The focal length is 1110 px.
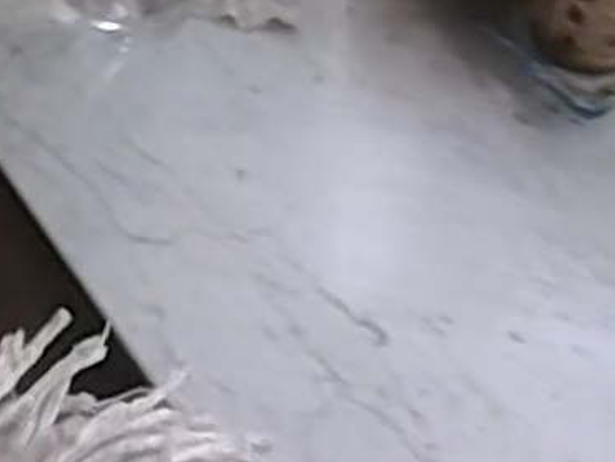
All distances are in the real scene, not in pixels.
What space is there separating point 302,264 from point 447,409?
0.411ft

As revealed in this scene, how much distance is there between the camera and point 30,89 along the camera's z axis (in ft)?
2.45

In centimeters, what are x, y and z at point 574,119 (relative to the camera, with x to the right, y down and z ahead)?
(17.1, -7.2, 70.6)

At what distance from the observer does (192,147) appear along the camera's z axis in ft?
2.35

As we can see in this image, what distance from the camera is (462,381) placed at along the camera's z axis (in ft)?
2.01

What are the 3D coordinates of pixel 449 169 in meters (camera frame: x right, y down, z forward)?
(0.089, -0.039, 0.690)

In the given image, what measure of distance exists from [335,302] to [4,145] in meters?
0.24

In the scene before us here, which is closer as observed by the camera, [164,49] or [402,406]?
[402,406]

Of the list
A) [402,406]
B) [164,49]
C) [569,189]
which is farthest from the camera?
[164,49]

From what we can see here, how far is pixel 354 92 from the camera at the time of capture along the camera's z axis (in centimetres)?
73.0

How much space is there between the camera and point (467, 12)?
0.76m

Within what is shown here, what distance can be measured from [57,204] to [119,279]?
68 mm

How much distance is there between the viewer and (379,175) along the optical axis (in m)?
0.69

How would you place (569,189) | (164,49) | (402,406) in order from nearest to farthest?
(402,406) → (569,189) → (164,49)

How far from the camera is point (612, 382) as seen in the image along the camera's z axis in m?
0.61

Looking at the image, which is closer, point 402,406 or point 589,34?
point 402,406

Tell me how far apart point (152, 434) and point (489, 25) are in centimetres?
45.8

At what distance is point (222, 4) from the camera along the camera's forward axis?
771 mm

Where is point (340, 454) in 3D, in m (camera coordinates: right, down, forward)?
(0.018, 0.121, 0.597)

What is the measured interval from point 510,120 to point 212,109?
0.639 ft

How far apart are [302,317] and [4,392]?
0.960 ft

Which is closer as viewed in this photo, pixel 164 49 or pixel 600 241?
pixel 600 241

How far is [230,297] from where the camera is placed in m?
0.65
